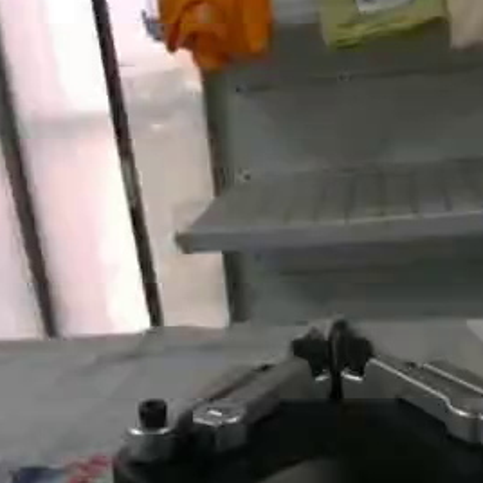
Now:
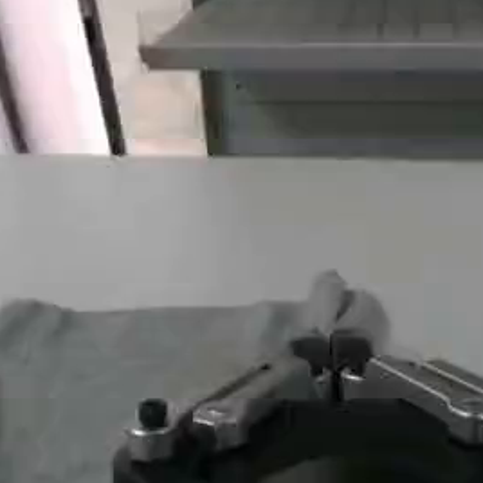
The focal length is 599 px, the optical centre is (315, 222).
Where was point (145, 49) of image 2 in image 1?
[177, 236]
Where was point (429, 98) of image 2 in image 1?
[431, 257]
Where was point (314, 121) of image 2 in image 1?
[328, 286]
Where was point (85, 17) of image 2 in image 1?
[131, 207]
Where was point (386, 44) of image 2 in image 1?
[388, 217]
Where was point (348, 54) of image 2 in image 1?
[356, 228]
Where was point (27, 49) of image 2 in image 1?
[62, 238]
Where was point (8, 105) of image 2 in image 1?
[41, 289]
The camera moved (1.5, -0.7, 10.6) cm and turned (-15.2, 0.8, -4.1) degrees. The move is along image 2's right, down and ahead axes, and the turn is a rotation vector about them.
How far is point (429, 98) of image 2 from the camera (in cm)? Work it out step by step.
In image 1: (431, 257)
Lens distortion: small
With the camera's turn undone = (431, 257) rotated by (15.2, -0.8, 4.1) degrees = (427, 105)
Shift in y = 105 - 98 = 7 px, too small to triangulate
Depth ≈ 122.7 cm
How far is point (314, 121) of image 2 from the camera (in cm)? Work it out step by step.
In image 1: (328, 286)
Lens distortion: small
With the camera's turn undone = (328, 286) rotated by (15.2, -0.8, 4.1) degrees = (321, 127)
Shift in x = 321 - 314 = 7 px, too small to triangulate
Depth ≈ 129.4 cm
